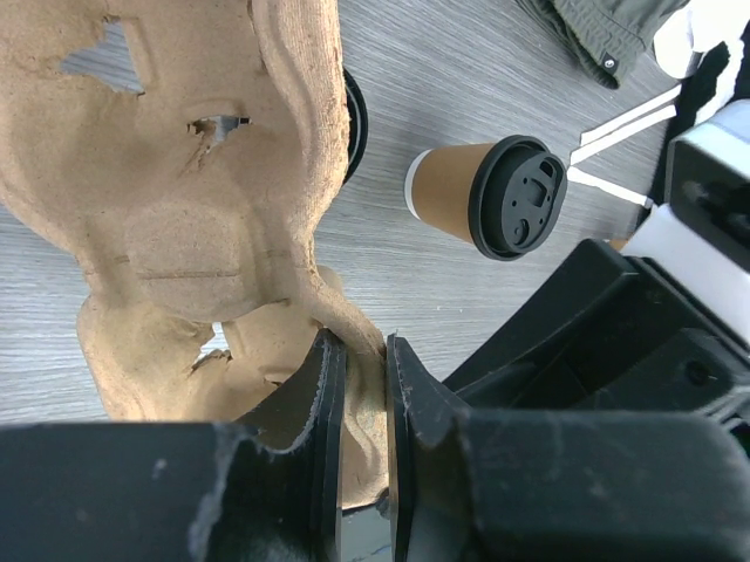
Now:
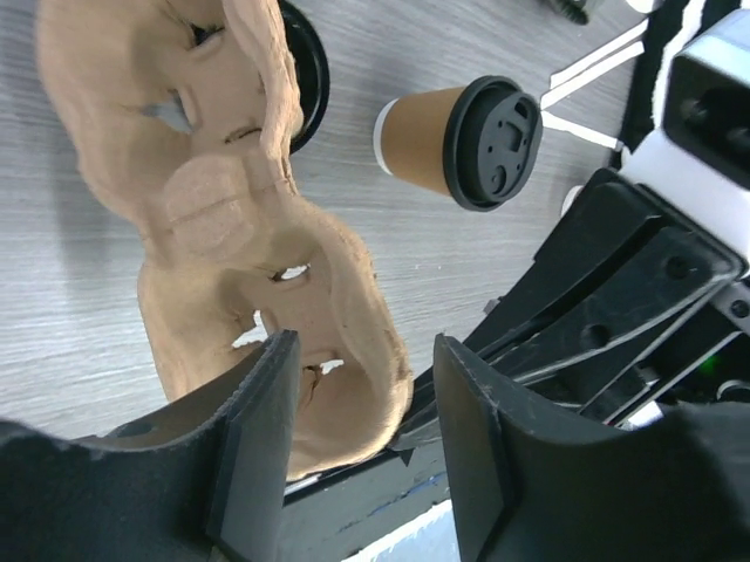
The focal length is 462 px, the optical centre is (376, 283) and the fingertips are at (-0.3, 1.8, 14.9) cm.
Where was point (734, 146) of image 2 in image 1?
[736, 230]
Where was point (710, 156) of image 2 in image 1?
[715, 236]
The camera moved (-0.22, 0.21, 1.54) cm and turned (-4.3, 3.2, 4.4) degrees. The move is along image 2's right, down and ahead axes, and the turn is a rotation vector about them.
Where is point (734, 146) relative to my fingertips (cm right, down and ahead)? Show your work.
In image 1: (736, 230)
Lens distortion: small
With the camera's turn undone = (736, 230) rotated by (4.3, -3.2, -4.4) degrees = (694, 171)
Shift in x = 694 - 734 = -40 px
Pixels from centre = 694 - 376 = 318 px
Depth = (focal length * move right - pixels from centre * move ahead) / shift = (462 * (-0.22) - 318 * 1.54) / (-40) = (-101.64 - 489.72) / (-40) = -591.36 / (-40) = 14.8 cm
Right of the camera = (x - centre x) * depth / focal length = (734 - 376) * 14.8 / 462 = 11.5 cm
Down from the camera = (y - centre y) * depth / focal length = (146 - 283) * 14.8 / 462 = -4.4 cm
Offset = (right, down, depth) - fingertips = (11.5, -4.4, 14.8) - (-0.3, 1.8, 14.9) = (11.8, -6.2, -0.1) cm
Between the fingers? no
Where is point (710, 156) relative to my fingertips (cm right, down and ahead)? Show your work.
In image 1: (715, 236)
Lens distortion: small
With the camera's turn undone = (715, 236) rotated by (4.3, -3.2, -4.4) degrees = (675, 179)
Shift in x = 675 - 710 = -35 px
Pixels from centre = 675 - 376 = 299 px
Depth = (focal length * move right - pixels from centre * move ahead) / shift = (462 * (-0.22) - 299 * 1.54) / (-35) = (-101.64 - 460.46) / (-35) = -562.1 / (-35) = 16.1 cm
Right of the camera: about 11.8 cm
Down from the camera: about -4.5 cm
Offset = (right, down, depth) - fingertips = (11.8, -4.5, 16.1) - (-0.3, 1.8, 14.9) = (12.1, -6.3, 1.2) cm
Between the fingers? no
